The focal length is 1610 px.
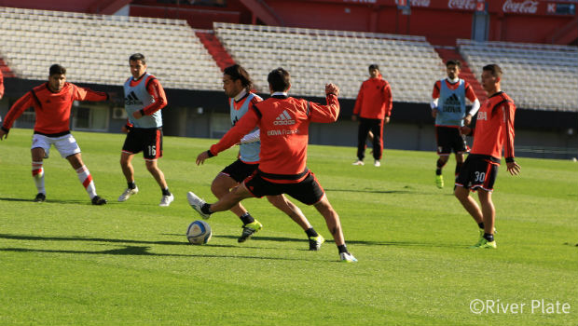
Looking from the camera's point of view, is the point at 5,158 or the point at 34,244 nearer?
the point at 34,244

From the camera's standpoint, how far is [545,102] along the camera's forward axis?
79.5m

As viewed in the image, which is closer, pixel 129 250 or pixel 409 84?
pixel 129 250

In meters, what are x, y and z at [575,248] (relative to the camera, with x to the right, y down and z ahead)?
(3.61, 1.07, 20.31)

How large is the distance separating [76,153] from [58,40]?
51194 mm

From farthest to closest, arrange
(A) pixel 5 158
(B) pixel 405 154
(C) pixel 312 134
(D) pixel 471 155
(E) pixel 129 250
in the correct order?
(C) pixel 312 134
(B) pixel 405 154
(A) pixel 5 158
(D) pixel 471 155
(E) pixel 129 250

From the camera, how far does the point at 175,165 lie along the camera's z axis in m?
38.2

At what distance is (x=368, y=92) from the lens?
43.0m

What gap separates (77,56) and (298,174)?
5784 cm

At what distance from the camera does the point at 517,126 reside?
2975 inches

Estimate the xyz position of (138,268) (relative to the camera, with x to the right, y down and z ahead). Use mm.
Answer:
(-1368, 961, 14648)

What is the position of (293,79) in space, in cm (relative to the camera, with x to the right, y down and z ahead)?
(20, -392, 7569)

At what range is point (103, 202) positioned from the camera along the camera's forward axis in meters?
23.7

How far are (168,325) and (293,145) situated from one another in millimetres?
5079

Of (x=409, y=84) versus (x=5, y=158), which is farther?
(x=409, y=84)

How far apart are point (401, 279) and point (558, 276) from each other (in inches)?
82.9

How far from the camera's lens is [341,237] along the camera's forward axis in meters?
16.2

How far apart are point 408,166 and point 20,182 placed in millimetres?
19573

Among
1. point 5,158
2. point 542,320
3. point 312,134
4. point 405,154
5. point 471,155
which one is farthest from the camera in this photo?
point 312,134

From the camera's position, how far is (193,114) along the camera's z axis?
2776 inches

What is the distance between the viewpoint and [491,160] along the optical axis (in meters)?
19.4

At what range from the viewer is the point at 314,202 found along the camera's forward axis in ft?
52.7

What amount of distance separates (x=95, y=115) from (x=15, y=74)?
14.3 ft
